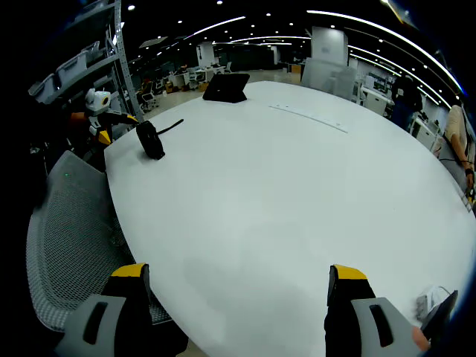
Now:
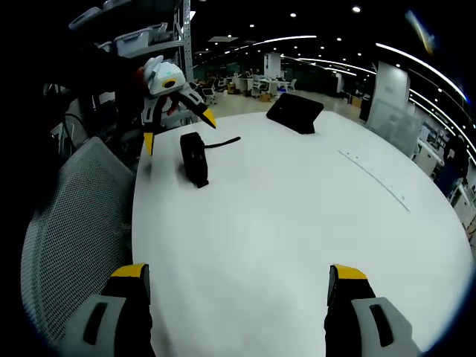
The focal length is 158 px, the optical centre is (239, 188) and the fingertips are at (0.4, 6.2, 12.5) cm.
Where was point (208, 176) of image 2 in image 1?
[163, 149]
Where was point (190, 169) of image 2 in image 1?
[149, 148]
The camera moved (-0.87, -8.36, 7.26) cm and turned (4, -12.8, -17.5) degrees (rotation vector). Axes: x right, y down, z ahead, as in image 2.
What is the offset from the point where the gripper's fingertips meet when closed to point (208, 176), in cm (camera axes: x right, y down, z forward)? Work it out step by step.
In image 1: (163, 149)
Lens distortion: too large to triangulate
Depth ~ 32.5 cm
Right of the camera ~ -6.5 cm
Down from the camera ~ -2.6 cm
Offset = (right, down, depth) - fingertips = (-6.5, -2.6, 32.5) - (0.4, 6.2, 12.5) = (-6.9, -8.8, 20.0) cm
Is that point where the fingertips would close? no
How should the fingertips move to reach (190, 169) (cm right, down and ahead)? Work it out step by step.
In image 1: (149, 148)
Lens distortion: too large to triangulate
Depth ~ 31.0 cm
Right of the camera ~ -10.0 cm
Down from the camera ~ -4.0 cm
Offset = (right, down, depth) - fingertips = (-10.0, -4.0, 31.0) - (0.4, 6.2, 12.5) = (-10.4, -10.2, 18.5) cm
Is that point where the fingertips would close? no
